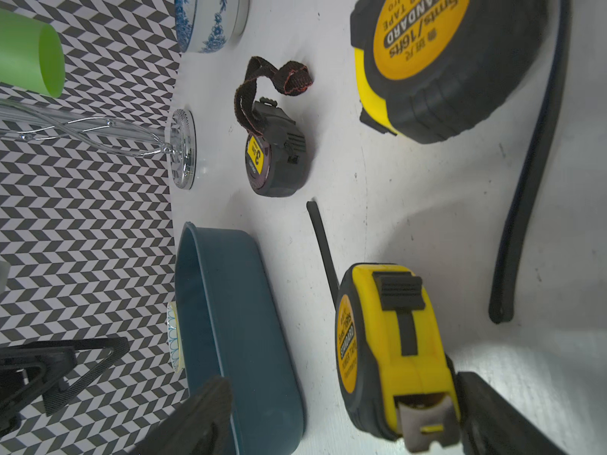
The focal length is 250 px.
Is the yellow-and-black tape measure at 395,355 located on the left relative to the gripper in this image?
No.
